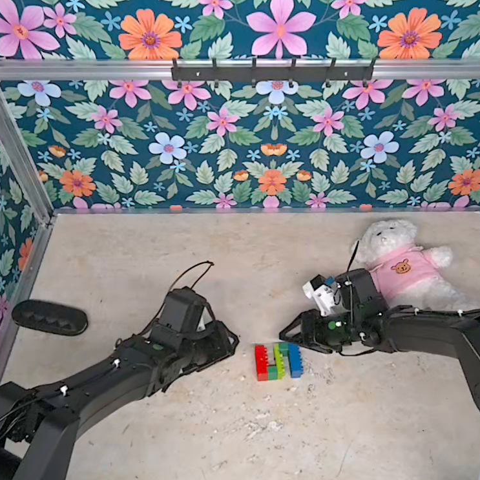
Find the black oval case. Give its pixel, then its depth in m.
(39, 315), 0.988 m
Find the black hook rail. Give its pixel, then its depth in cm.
(292, 73), 93.6 cm
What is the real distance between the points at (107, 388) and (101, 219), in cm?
75.6
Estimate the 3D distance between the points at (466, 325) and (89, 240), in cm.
90.4
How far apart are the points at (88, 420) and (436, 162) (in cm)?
98.7
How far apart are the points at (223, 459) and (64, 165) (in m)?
0.774
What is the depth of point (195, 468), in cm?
83.6
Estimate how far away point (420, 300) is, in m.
0.985
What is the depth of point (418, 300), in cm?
97.9
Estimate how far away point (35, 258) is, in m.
1.189
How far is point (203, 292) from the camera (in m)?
1.060
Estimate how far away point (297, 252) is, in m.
1.144
